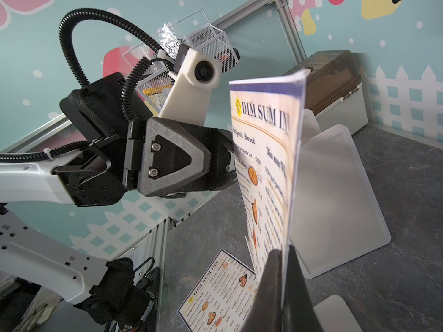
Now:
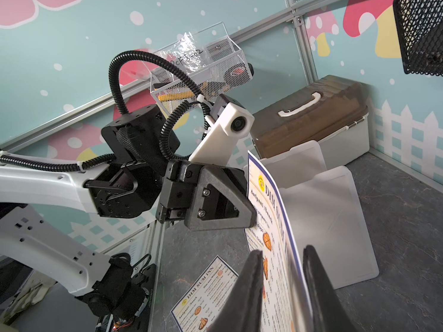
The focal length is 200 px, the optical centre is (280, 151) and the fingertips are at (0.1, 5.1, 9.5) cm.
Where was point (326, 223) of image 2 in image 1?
[332, 190]
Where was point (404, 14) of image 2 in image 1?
out of view
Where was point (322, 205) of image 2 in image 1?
[324, 170]
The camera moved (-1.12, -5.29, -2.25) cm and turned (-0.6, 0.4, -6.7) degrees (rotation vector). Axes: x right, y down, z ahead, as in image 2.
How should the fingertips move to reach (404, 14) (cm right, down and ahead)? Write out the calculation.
Match in image 1: out of view, so can't triangulate
Depth by eye ≈ 20.9 cm
Right of the camera ≈ 13.1 cm
Down from the camera ≈ -13.4 cm
From the fingertips = (right, down, depth) - fingertips = (13.1, -13.4, 20.9) - (0.1, 5.1, 9.5) = (13.0, -18.5, 11.4) cm
Between the fingers? no
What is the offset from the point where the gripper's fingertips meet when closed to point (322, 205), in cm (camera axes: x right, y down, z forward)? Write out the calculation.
Match in image 1: (324, 170)
Lens distortion: small, but non-square pixels can throw off triangulation
Depth by eye ≈ 33.3 cm
Right of the camera ≈ 7.0 cm
Down from the camera ≈ 8.4 cm
From the fingertips = (right, down, depth) - fingertips = (7.0, 8.4, 33.3) - (0.1, 5.1, 9.5) = (6.9, 3.3, 23.8) cm
Between the fingers? no
